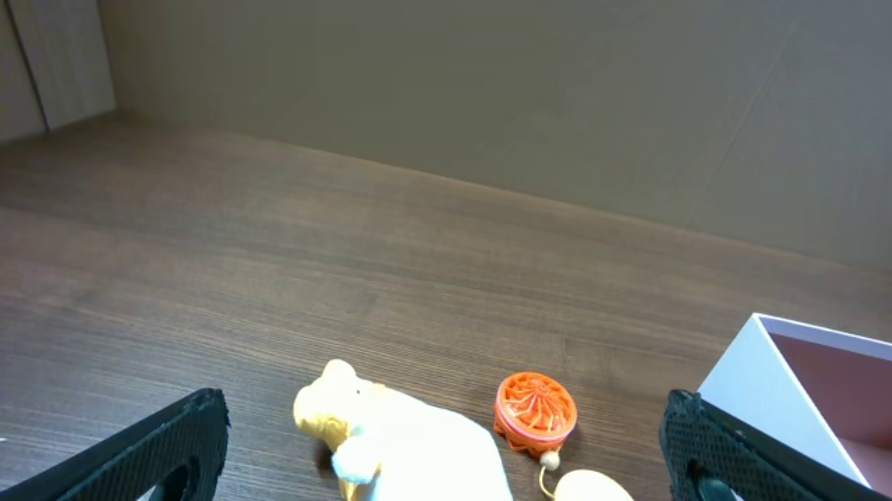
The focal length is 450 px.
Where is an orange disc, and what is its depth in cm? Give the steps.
Position in the image: (534, 402)
Opposite edges: (495, 401), (573, 426)
Apparent size = sqrt((573 - 495)**2 + (426 - 401)**2) = 82 px
Actual size ~ 5.1 cm
Distance = focal length * actual size / apparent size = 450 * 5.1 / 82 = 28.0 cm
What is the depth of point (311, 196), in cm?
52.0
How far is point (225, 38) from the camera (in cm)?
57.4
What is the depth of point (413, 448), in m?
0.199
